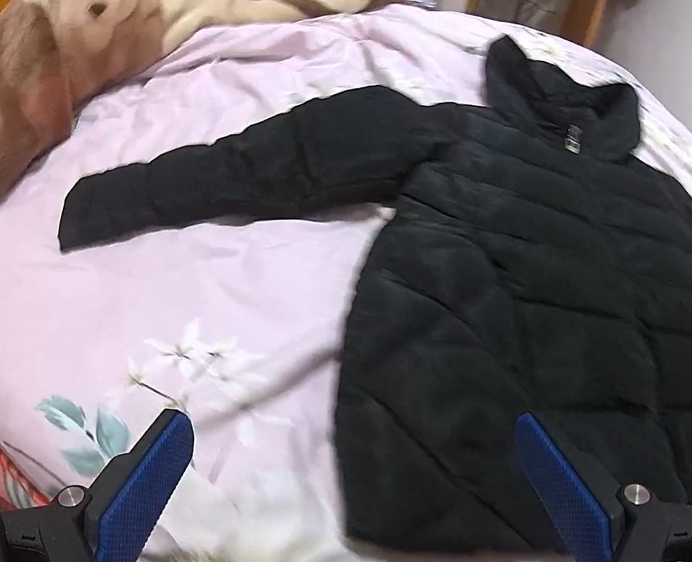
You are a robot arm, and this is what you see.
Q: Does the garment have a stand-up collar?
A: Yes, it does
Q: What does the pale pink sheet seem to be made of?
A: Fabric
Q: How far away does the pink floral bed at pixel x=184, y=311 sit from the point where this was shot?
A: About 28.5 cm
Q: What's the spatial distance between pixel x=361, y=117 and the pink floral bed at pixel x=184, y=311?
A: About 27.5 cm
Q: At what distance from the camera does the black quilted puffer jacket at pixel x=552, y=299 appear?
A: About 27.9 cm
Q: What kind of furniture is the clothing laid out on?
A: A bed
Q: Length of the straight line joining pixel x=68, y=166 and the black quilted puffer jacket at pixel x=552, y=299?
A: About 59.6 cm
